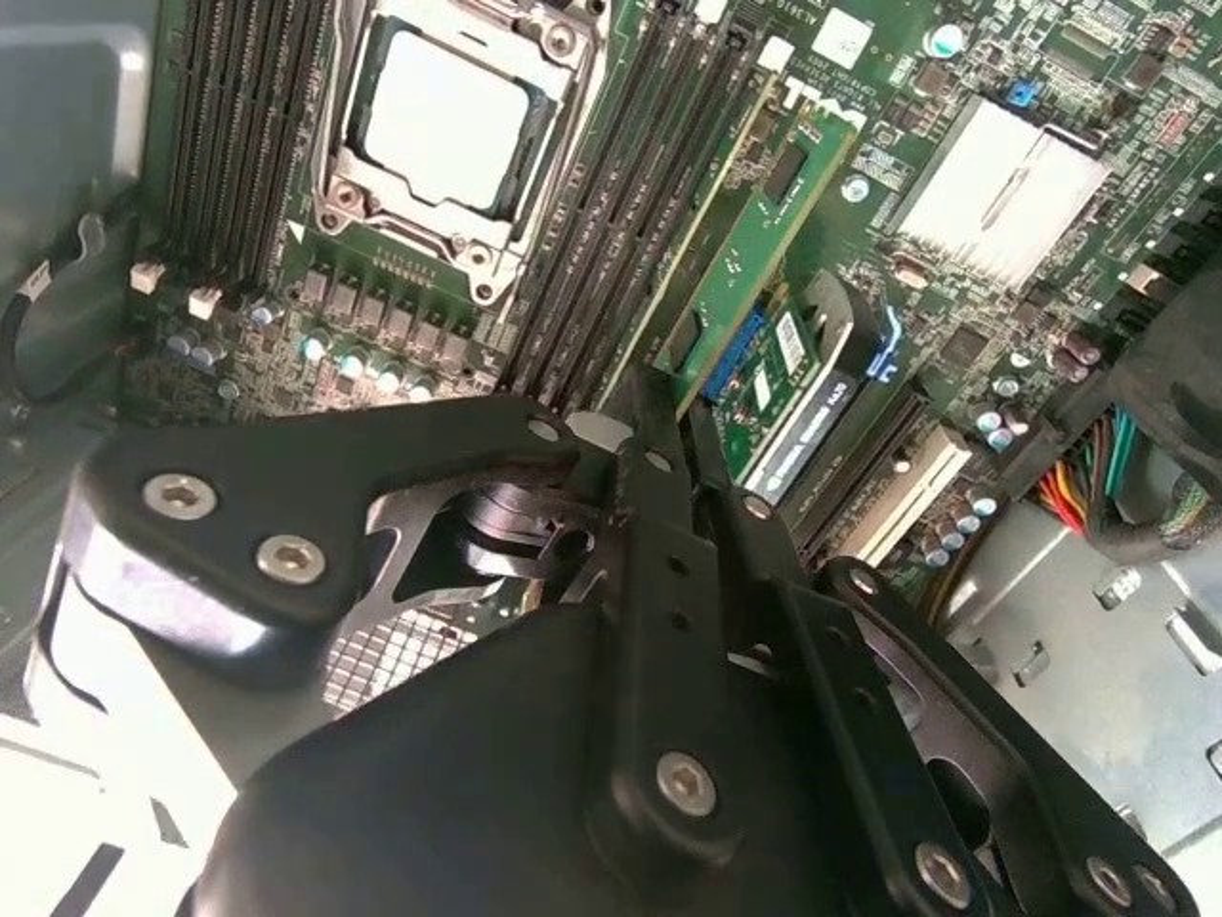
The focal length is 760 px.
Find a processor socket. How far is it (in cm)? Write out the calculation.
Pixel: (468, 94)
Edge pixels: (342, 90), (562, 170)
Span in pixels = sqrt((562 - 342)**2 + (170 - 90)**2) = 234 px
Real span ~ 7.0 cm
Distance from the camera = focal length * real span / span in pixels = 760 * 7.0 / 234 = 22.7 cm
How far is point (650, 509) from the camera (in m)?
0.111
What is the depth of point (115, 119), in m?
0.234
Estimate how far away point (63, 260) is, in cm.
23.7
